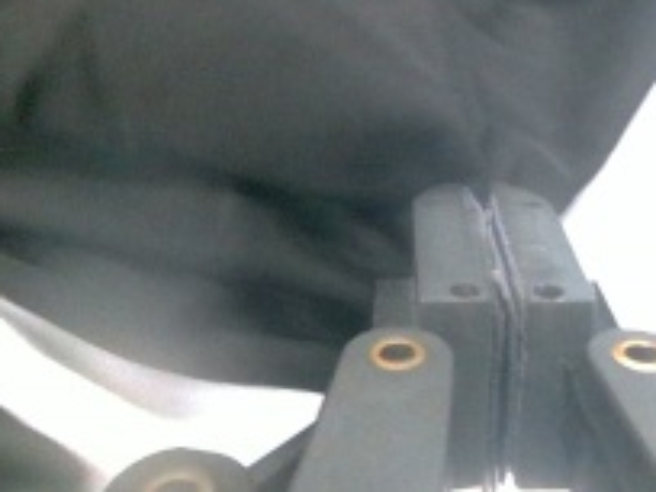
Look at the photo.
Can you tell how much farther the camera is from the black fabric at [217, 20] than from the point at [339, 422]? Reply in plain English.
Taking the point at [339, 422] as the reference, the black fabric at [217, 20] is farther away by 2.8 inches.

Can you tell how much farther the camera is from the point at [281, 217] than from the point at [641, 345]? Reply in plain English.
Taking the point at [641, 345] as the reference, the point at [281, 217] is farther away by 2.4 inches.

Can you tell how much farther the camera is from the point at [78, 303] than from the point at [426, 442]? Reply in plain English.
Taking the point at [426, 442] as the reference, the point at [78, 303] is farther away by 2.7 inches.

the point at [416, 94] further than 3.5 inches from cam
yes

